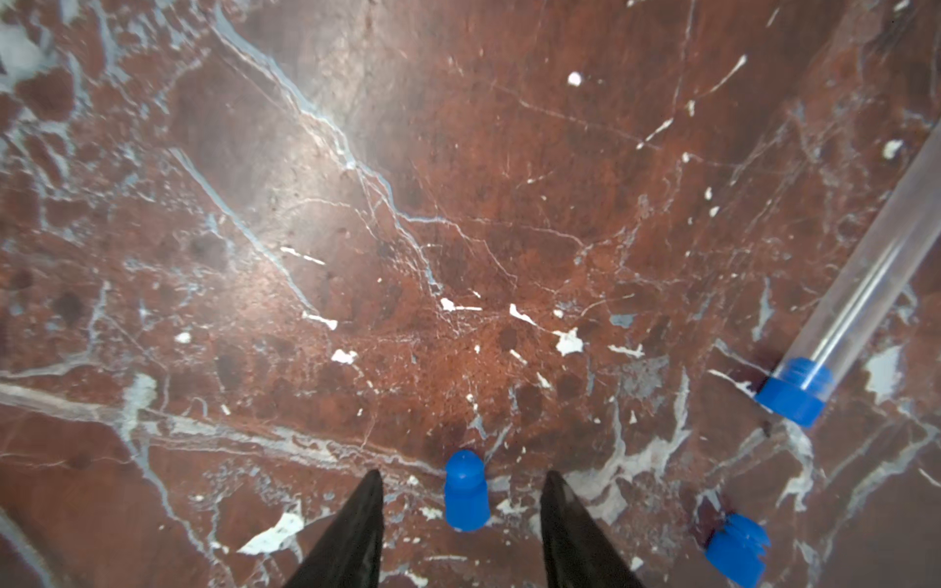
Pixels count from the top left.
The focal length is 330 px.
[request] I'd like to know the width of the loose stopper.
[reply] 1.6 cm
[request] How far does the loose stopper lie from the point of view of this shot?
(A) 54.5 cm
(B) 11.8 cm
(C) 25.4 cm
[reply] (B)
